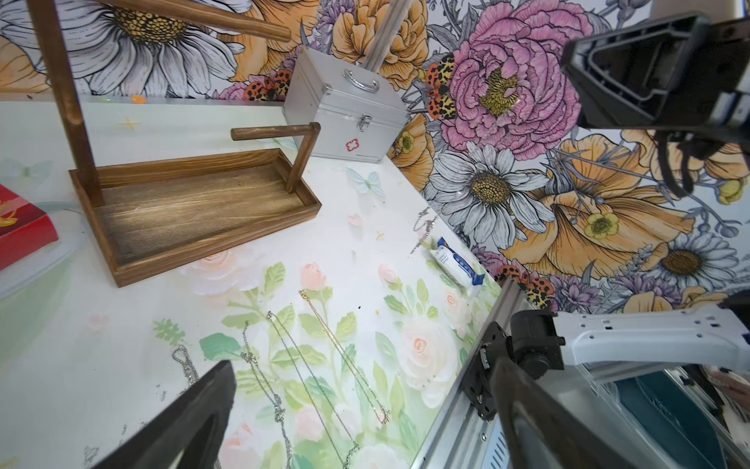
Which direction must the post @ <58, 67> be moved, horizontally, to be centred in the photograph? right
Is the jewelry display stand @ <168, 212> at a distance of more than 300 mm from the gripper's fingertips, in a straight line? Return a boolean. true
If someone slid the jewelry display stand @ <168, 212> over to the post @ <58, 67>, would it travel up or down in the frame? up
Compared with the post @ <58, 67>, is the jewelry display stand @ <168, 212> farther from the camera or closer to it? farther
